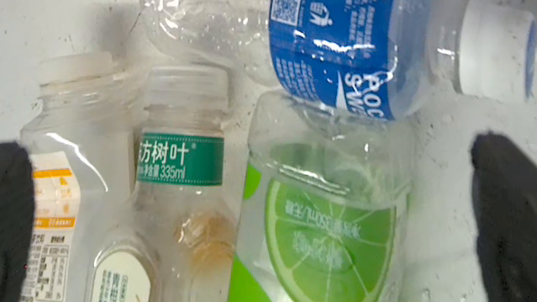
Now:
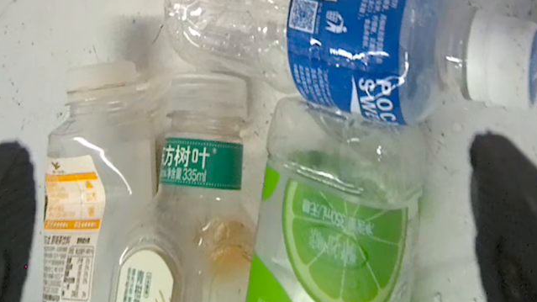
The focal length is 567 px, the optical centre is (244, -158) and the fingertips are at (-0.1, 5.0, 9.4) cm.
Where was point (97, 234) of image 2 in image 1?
[71, 232]
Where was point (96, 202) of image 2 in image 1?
[70, 199]
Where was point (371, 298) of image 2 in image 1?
out of view
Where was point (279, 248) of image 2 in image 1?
[261, 251]
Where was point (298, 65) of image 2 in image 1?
[281, 58]
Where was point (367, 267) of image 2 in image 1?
[354, 271]
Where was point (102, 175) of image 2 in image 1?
[76, 171]
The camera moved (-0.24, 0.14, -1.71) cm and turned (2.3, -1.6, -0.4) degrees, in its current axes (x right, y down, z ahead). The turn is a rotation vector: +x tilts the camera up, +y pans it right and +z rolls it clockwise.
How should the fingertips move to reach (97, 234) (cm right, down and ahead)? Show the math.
Match in image 1: (71, 232)
Lens distortion: small
Corrected for the turn = (71, 232) rotated by (-2.3, 1.6, 0.4) degrees = (81, 262)
Parallax in y = 262 - 234 = 28 px
Pixels from centre = 262 - (-158) = 420 px
Depth = (focal length * move down - pixels from centre * move ahead) / parallax = (567 * 0.14 - 420 * (-1.71)) / 28 = (79.38 - (-718.2)) / 28 = 797.58 / 28 = 28.5 cm
Right of the camera: about -7.4 cm
Down from the camera: about 18.5 cm
Offset = (right, down, depth) - fingertips = (-7.4, 18.5, 28.5) - (-0.1, 5.0, 9.4) = (-7.3, 13.5, 19.1) cm
Is that point where the fingertips would close? no
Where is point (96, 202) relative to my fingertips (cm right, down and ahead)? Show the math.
Match in image 1: (70, 199)
Lens distortion: small
Corrected for the turn = (70, 199) rotated by (-2.3, 1.6, 0.4) degrees = (80, 227)
Parallax in y = 227 - 202 = 25 px
Pixels from centre = 227 - (-158) = 385 px
Depth = (focal length * move down - pixels from centre * move ahead) / parallax = (567 * 0.14 - 385 * (-1.71)) / 25 = (79.38 - (-658.35)) / 25 = 737.73 / 25 = 29.5 cm
Right of the camera: about -7.7 cm
Down from the camera: about 17.5 cm
Offset = (right, down, depth) - fingertips = (-7.7, 17.5, 29.5) - (-0.1, 5.0, 9.4) = (-7.6, 12.5, 20.1) cm
Is that point where the fingertips would close? no
